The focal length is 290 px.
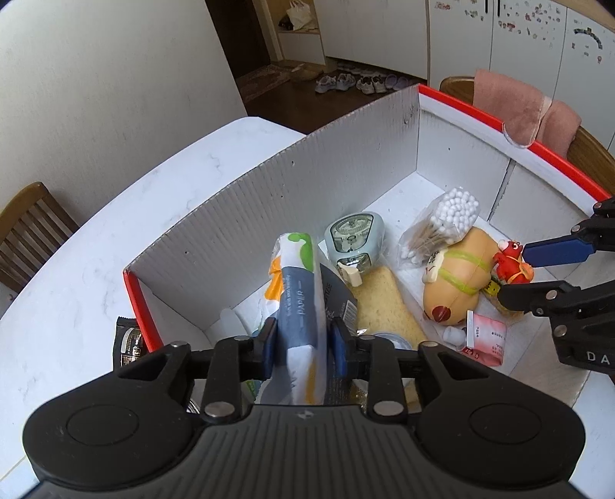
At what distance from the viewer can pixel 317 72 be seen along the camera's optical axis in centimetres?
211.9

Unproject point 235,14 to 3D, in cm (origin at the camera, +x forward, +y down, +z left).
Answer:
(193.9, -228.9, 65.1)

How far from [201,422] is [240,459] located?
15mm

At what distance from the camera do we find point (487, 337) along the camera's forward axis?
16.1cm

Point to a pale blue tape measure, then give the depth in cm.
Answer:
(353, 238), 21.4 cm

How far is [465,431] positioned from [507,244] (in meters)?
0.172

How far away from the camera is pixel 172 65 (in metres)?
0.820

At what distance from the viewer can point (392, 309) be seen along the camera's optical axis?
7.63 inches

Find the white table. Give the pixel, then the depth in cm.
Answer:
[115,215], 37.2 cm

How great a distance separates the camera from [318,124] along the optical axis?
5.677 ft

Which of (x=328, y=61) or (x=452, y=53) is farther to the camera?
(x=328, y=61)

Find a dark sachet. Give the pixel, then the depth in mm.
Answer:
[129, 341], 218 mm

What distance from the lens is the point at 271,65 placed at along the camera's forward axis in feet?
8.187

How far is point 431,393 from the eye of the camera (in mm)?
70

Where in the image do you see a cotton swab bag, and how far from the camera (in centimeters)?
(442, 223), 17.2 centimeters

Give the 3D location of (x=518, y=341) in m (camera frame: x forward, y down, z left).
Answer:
(0.174, 0.068, -0.170)

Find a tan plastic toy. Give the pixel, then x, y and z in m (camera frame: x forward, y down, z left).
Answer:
(459, 276), at (0.173, 0.014, -0.104)

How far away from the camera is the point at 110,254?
12.89 inches

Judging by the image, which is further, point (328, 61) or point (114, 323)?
point (328, 61)

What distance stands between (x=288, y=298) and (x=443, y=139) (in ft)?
0.686

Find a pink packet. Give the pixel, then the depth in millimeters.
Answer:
[486, 338], 161 millimeters

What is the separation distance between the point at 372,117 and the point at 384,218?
0.099 metres

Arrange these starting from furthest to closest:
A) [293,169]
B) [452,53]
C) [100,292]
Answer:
[452,53] → [100,292] → [293,169]
